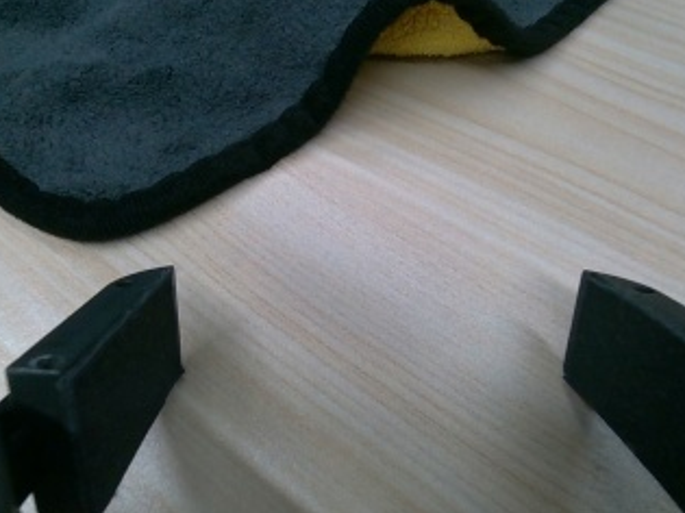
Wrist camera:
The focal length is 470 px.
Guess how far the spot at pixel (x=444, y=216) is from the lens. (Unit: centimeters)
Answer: 12.1 cm
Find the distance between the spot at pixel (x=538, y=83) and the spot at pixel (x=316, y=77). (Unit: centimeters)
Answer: 6.8 cm
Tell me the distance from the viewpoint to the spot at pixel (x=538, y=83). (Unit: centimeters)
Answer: 14.5 cm
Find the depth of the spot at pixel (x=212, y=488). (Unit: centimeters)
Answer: 8.9 cm
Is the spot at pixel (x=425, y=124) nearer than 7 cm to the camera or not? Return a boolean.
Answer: False
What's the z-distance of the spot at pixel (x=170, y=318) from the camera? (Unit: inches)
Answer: 3.2 in
